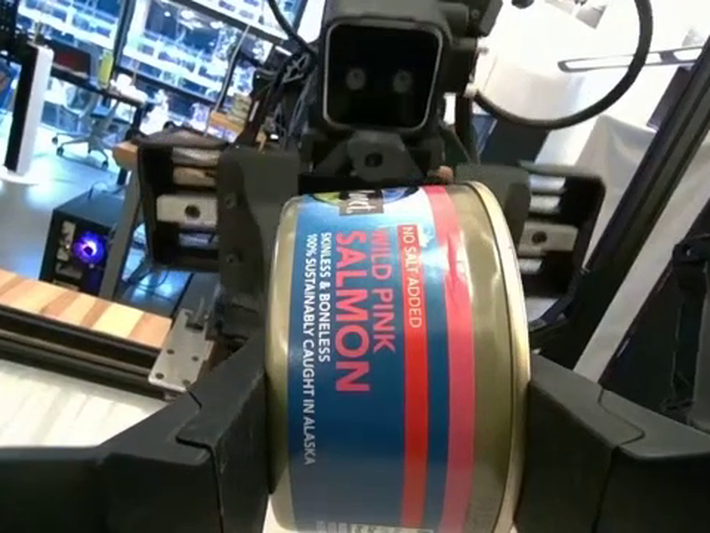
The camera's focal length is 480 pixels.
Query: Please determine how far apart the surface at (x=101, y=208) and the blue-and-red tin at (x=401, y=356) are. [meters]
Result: I get 2.212 m.
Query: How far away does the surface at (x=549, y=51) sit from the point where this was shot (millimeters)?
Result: Close to 3644 mm.
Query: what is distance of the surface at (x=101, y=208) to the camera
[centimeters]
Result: Its depth is about 198.7 cm.
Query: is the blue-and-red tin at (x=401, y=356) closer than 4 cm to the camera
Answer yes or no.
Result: no
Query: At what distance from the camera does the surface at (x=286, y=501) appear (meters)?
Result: Looks like 0.085 m.
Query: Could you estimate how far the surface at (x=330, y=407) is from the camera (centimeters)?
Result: I'd say 8.2 cm.
